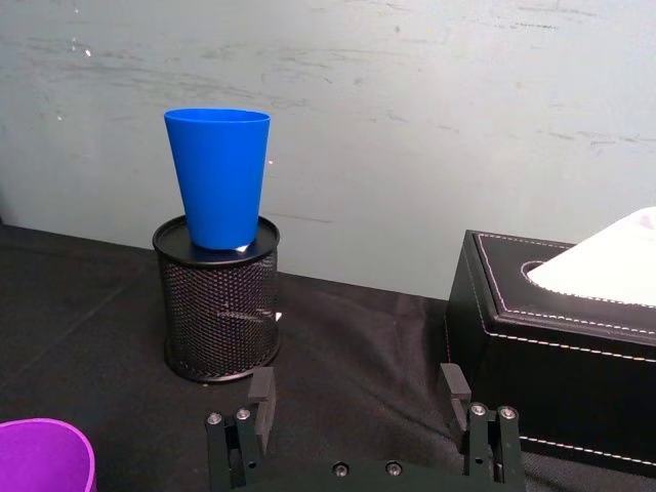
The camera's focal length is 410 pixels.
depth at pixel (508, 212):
610 mm
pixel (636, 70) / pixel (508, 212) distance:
230 mm
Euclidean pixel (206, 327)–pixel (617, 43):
577 mm
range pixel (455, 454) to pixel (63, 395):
254 mm
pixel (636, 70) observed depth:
499 mm
